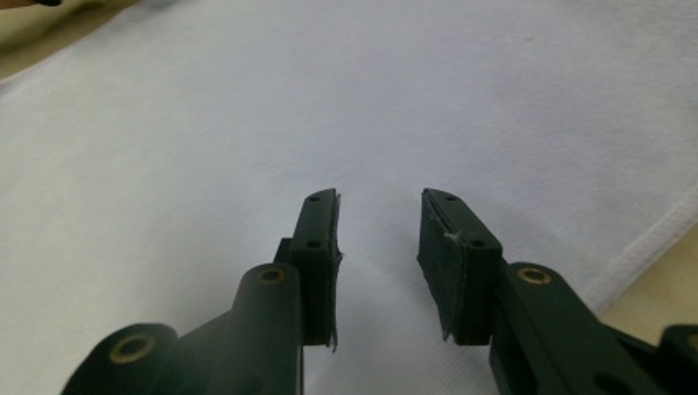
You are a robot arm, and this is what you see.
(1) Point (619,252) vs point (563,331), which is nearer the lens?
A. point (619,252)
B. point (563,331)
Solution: B
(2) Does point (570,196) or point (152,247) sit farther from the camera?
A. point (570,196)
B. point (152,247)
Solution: B
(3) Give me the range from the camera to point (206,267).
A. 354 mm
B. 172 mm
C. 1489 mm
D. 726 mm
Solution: B
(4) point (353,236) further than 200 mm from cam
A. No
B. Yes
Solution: A
